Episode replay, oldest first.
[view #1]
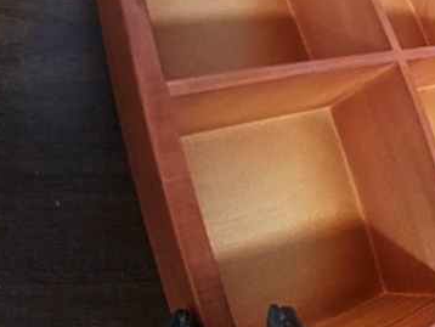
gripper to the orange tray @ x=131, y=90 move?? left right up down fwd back 28 mm to the left, 48 mm up and 36 mm forward
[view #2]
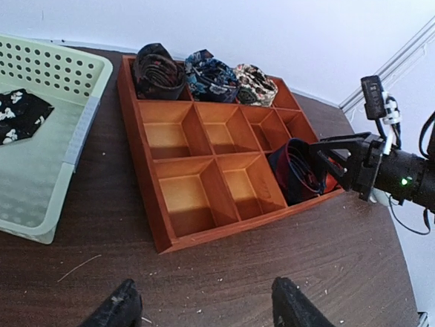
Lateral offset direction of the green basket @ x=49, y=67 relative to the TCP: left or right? left
